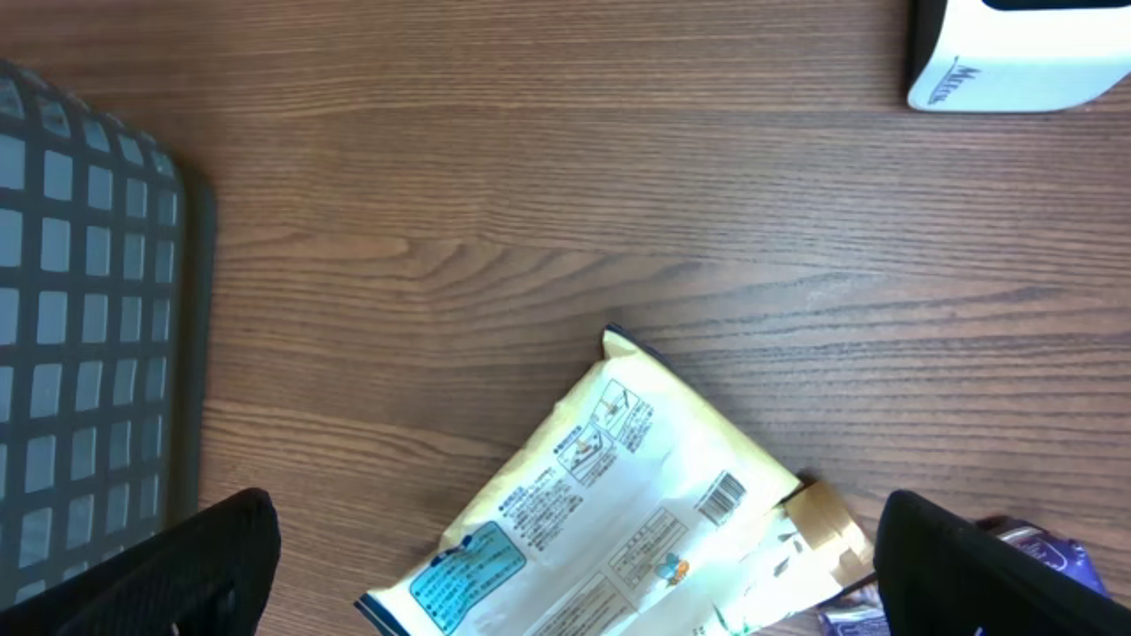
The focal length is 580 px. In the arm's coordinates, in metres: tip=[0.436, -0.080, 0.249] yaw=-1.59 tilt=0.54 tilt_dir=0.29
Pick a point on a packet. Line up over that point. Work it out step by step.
Packet: pixel (630, 529)
Going straight down, the gripper lands at: (636, 402)
Error right in the image ≈ -0.003 m
Error up in the image ≈ -0.067 m
Image right, in the arm's axes = (cos(yaw), sin(yaw)) = (cos(-1.59), sin(-1.59)) = (-0.019, -1.000)
Image up, in the arm's axes = (-sin(yaw), cos(yaw)) = (1.000, -0.019)
Move = error right * image right + error up * image up = -0.003 * (-0.019, -1.000) + (-0.067) * (1.000, -0.019) = (-0.067, 0.004) m
New position = tip + move = (0.436, -0.080) + (-0.067, 0.004) = (0.369, -0.076) m
Distance to move = sqrt((-0.067)^2 + 0.004^2) = 0.067 m
Lined up to begin with (within 0.02 m)? 0.067 >= 0.02, so no
